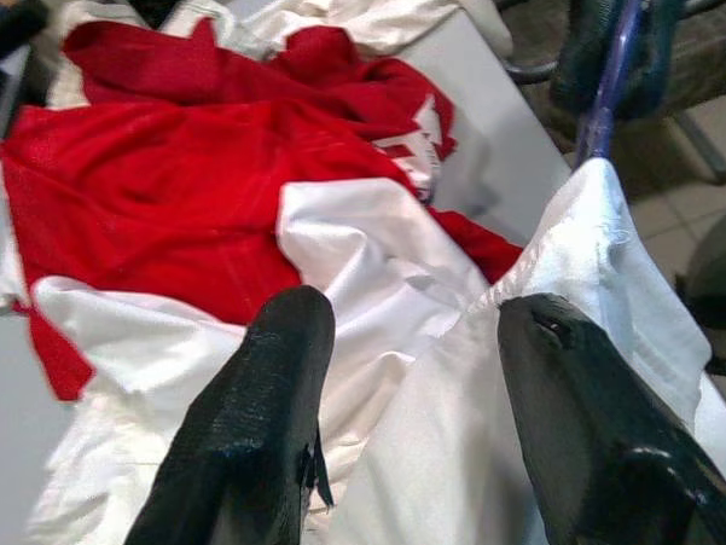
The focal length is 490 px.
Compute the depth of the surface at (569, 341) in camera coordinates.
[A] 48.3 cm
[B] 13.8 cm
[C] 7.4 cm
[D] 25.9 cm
[C] 7.4 cm

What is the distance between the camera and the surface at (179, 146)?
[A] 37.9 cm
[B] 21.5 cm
[A] 37.9 cm

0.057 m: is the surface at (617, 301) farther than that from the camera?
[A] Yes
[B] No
[A] Yes

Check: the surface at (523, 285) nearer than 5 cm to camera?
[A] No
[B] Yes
[A] No

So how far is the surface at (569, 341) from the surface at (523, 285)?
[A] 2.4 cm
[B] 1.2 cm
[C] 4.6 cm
[C] 4.6 cm

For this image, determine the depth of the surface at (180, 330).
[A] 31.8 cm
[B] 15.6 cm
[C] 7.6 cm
[A] 31.8 cm

